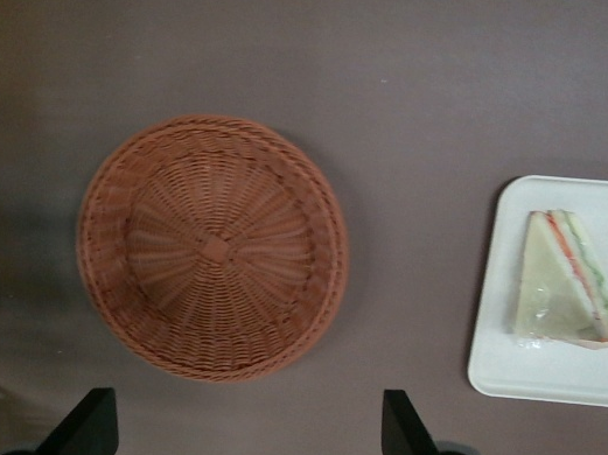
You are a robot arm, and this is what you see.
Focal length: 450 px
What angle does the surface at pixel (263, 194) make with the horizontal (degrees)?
4
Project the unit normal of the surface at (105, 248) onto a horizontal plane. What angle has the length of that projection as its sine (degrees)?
63
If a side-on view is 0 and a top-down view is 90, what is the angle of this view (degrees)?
79
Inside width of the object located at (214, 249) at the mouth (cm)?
27
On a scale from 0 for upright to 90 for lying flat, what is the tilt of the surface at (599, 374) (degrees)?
90
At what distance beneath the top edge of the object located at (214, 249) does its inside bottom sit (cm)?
5
